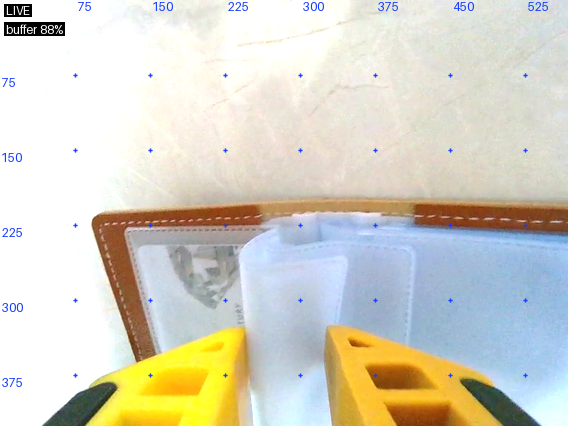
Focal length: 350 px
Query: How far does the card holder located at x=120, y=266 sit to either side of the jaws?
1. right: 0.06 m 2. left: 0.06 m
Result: 2
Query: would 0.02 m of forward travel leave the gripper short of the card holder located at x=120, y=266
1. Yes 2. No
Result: 1
